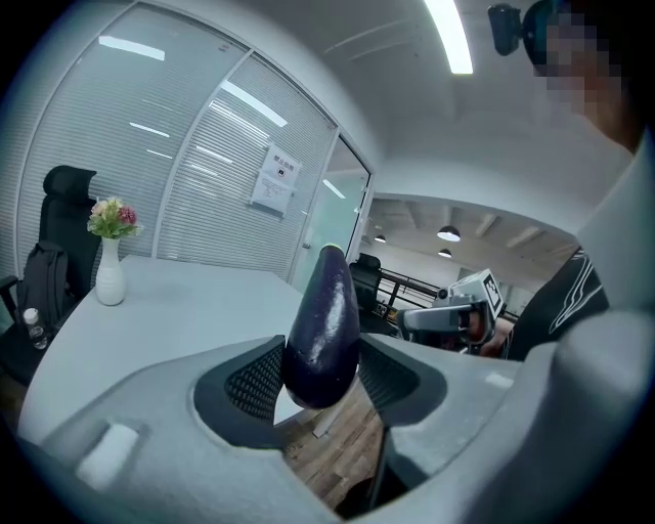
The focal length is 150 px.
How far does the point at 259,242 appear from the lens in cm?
119.2

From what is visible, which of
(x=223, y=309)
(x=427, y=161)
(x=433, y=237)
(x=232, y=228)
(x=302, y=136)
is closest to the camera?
(x=223, y=309)

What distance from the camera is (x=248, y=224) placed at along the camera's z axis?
1.086 m

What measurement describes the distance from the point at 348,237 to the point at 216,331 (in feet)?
6.736

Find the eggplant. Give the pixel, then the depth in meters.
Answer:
(321, 328), 0.091 meters

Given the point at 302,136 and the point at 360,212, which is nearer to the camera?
the point at 302,136

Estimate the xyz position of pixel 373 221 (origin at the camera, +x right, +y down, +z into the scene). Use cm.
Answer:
(167.4, -139.5, 536.3)

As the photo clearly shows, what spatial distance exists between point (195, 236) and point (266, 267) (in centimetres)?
61.6

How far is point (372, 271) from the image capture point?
6.472 ft

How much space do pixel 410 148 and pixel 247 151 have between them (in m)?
2.479

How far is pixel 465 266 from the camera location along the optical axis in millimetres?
4086

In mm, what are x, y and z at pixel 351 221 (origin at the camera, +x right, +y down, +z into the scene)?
(369, -573, 2235)

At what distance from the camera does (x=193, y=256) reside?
0.841m

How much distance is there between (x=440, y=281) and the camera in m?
4.468

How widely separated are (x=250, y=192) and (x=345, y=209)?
137.2 cm

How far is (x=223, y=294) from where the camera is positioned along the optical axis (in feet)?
2.079

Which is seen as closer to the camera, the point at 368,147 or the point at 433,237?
the point at 368,147

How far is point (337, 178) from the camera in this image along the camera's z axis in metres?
1.825
